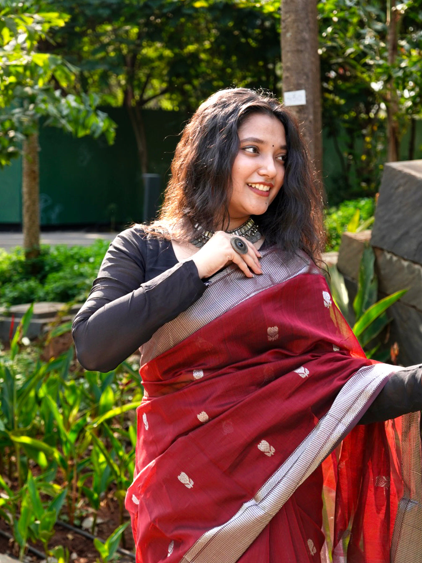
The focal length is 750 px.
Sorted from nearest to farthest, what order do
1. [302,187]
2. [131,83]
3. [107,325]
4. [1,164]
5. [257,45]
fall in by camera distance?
[107,325] → [302,187] → [1,164] → [257,45] → [131,83]

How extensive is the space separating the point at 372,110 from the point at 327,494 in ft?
38.3

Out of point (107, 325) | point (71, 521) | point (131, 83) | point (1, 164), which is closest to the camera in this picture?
point (107, 325)

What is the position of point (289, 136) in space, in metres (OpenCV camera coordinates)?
(0.20, -0.36, 1.87)

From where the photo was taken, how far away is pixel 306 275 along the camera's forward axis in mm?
1816

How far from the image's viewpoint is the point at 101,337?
161 cm

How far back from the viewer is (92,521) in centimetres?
327

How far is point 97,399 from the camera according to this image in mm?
3651

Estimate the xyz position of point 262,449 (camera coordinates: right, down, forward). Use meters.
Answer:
(0.12, 0.38, 1.69)

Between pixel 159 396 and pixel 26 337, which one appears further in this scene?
pixel 26 337

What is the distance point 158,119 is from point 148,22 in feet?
15.9

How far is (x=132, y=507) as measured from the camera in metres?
1.90

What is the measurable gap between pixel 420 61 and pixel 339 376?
13.4 feet

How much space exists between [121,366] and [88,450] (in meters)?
0.53

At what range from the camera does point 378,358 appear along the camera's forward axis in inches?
144

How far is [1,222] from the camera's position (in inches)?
641

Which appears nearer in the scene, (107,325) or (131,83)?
(107,325)

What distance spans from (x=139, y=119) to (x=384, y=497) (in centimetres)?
1456

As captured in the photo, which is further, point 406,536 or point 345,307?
point 345,307

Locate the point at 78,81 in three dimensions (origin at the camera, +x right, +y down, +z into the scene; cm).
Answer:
(-219, -329, 1243)

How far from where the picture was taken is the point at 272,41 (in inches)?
473

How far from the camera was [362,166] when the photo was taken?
43.8 ft

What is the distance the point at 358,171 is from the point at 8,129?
29.0 feet
